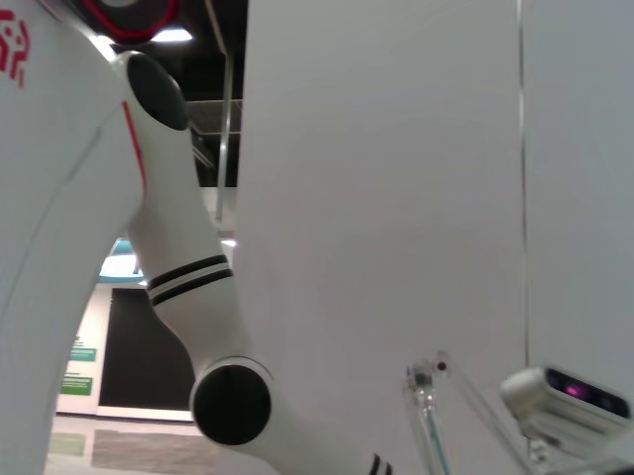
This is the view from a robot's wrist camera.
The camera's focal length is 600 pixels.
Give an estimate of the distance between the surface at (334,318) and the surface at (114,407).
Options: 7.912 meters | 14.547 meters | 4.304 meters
4.304 meters
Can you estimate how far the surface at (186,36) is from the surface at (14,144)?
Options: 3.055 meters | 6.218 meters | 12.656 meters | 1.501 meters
3.055 meters
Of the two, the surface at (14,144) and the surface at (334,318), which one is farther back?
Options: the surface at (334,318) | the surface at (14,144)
the surface at (334,318)
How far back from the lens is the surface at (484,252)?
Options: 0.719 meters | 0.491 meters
0.719 meters
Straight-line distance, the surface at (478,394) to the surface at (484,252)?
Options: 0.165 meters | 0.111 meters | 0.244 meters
0.165 meters
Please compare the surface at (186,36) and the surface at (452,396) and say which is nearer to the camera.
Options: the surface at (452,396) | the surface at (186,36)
the surface at (452,396)
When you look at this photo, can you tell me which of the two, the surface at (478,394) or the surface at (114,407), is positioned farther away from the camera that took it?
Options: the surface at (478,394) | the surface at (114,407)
the surface at (114,407)
